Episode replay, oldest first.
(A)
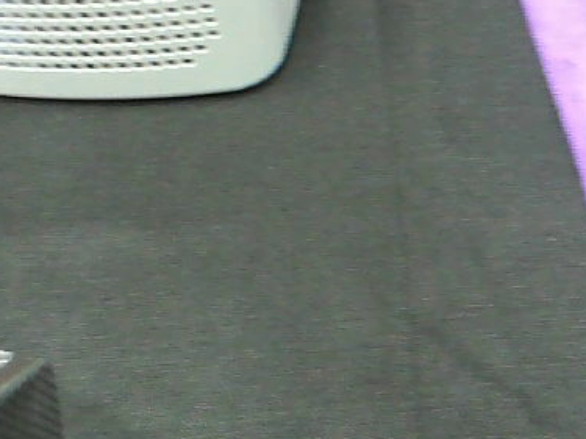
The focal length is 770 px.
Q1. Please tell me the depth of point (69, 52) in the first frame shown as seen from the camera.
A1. Estimated at 45.8 centimetres.

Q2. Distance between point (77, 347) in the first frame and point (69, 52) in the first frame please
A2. About 17.1 centimetres.

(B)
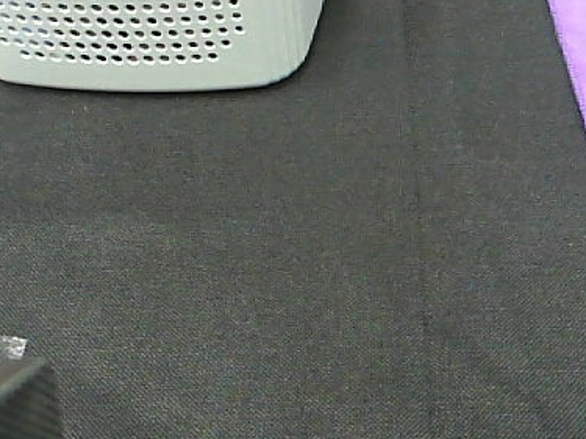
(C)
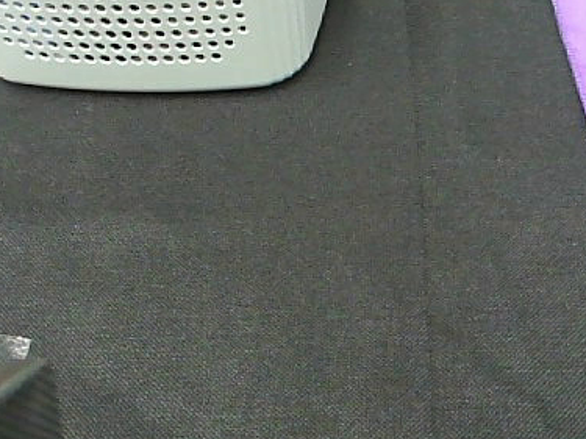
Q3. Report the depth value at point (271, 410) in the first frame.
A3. The depth is 36.9 centimetres.

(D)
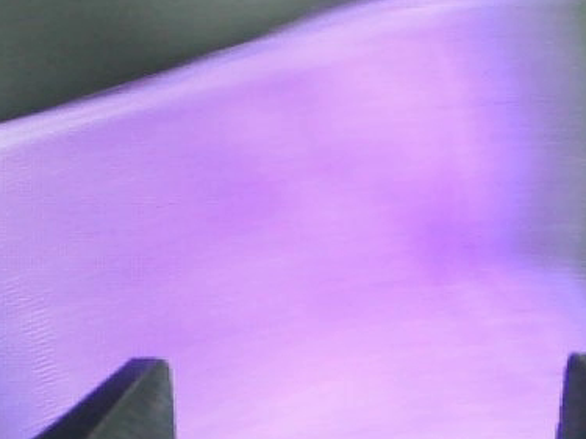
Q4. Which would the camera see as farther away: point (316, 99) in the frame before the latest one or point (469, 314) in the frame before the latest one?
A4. Point (316, 99) in the frame before the latest one is deeper.

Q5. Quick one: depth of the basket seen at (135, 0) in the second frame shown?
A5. It's roughly 43.0 centimetres from the lens.

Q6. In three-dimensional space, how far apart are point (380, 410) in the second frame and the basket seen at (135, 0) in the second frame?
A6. Estimated: 25.3 centimetres.

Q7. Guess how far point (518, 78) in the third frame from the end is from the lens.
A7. Approximately 49.6 centimetres.

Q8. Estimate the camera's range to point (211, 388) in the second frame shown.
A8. Roughly 37.9 centimetres.

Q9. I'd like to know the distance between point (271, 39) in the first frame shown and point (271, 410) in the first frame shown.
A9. Best guess: 22.9 centimetres.

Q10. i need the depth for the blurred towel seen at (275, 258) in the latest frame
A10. It's about 22.5 centimetres away.

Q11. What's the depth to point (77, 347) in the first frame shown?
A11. Approximately 39.9 centimetres.

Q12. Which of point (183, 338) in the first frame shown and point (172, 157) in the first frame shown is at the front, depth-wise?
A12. Point (183, 338) in the first frame shown is closer to the camera.

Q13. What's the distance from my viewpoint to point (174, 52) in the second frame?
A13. Its depth is about 46.3 centimetres.

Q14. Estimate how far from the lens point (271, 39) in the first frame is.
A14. The depth is 47.9 centimetres.

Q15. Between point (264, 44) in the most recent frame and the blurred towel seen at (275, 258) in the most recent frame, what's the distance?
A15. ~6.2 centimetres

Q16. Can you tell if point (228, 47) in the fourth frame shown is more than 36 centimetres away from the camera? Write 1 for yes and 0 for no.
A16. 0

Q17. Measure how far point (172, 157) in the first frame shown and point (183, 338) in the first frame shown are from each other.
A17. Straight line: 12.7 centimetres.

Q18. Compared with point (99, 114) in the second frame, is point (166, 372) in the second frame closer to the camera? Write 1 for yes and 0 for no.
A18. 1

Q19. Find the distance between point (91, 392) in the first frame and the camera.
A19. Point (91, 392) in the first frame sits about 38.2 centimetres away.

